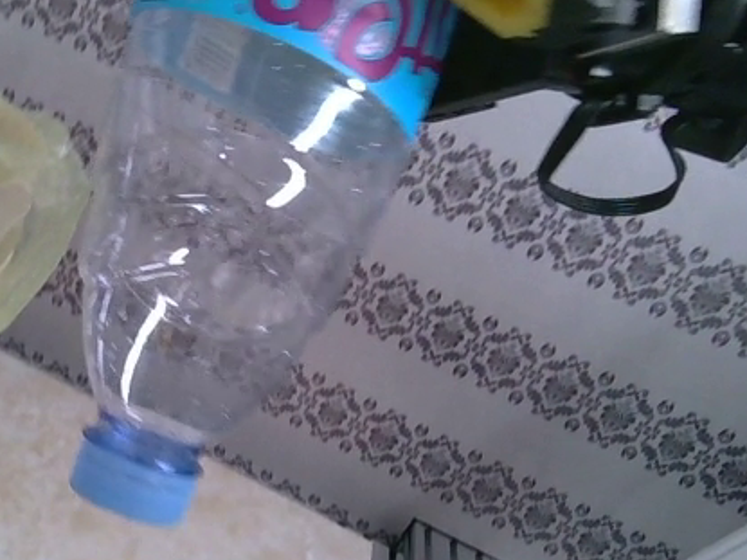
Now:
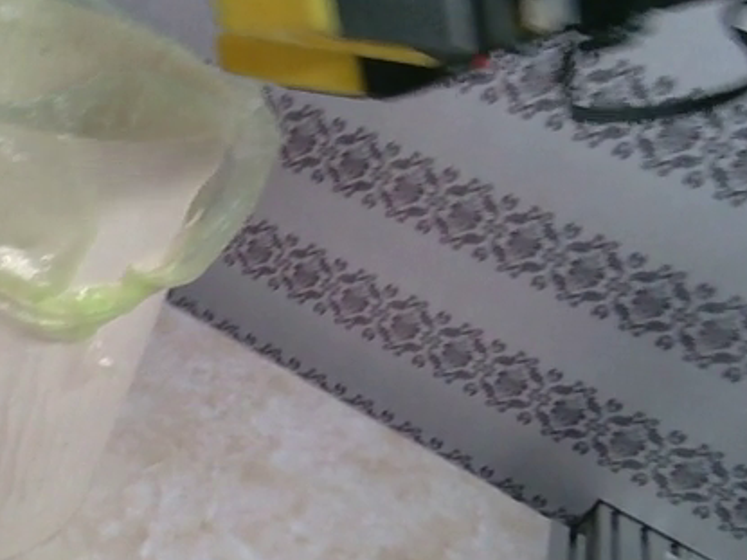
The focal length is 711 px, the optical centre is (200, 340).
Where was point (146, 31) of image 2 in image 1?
out of view
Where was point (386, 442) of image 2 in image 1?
[217, 477]
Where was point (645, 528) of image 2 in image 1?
[456, 542]
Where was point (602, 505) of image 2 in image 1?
[416, 523]
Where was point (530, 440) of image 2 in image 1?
[351, 466]
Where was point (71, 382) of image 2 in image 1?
out of view
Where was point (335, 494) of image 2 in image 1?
[167, 535]
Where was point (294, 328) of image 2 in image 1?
hidden
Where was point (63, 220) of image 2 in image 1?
out of view
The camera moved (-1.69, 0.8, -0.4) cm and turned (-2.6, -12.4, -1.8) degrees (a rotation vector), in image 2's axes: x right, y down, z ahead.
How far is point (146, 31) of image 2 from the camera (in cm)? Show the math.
Same point in image 1: out of view, so can't triangulate
Depth ~ 46.5 cm
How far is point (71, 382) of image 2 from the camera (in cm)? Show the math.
Same point in image 1: out of view, so can't triangulate
Depth ~ 37.3 cm
